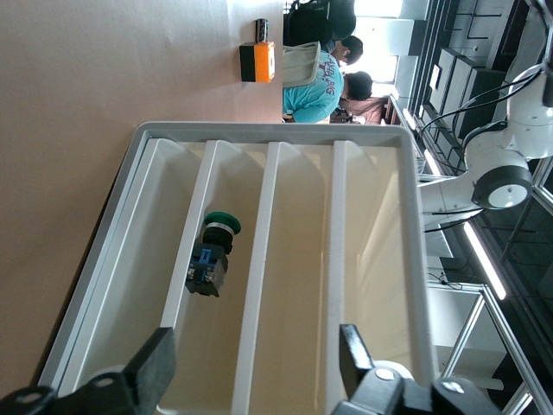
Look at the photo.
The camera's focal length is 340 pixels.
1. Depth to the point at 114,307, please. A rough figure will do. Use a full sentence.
The point at 114,307 has a depth from the camera of 0.29 m.
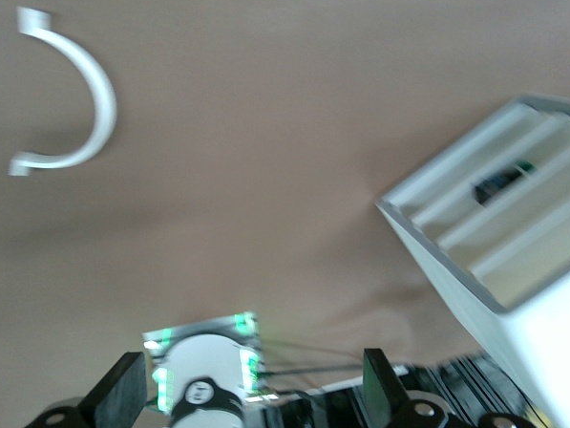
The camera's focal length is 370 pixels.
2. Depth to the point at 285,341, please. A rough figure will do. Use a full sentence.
The point at 285,341 has a depth from the camera of 0.72 m.
